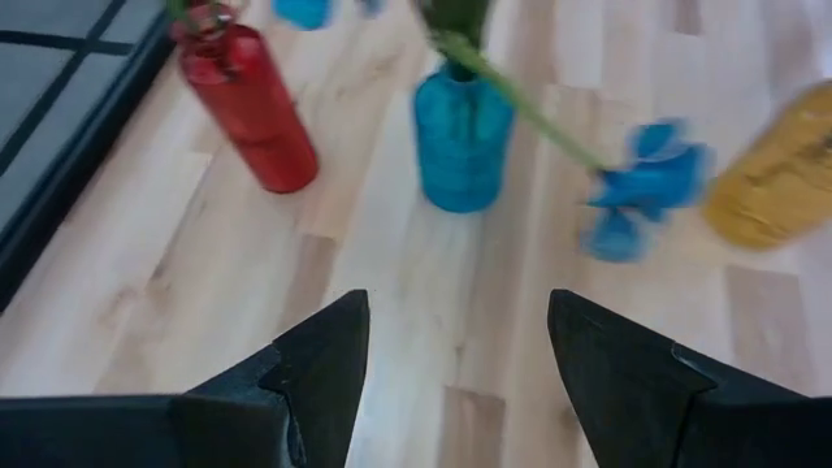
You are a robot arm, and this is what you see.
nearest to tool tip (the blue vase located at column 463, row 112 vs the red vase located at column 226, row 64): The blue vase
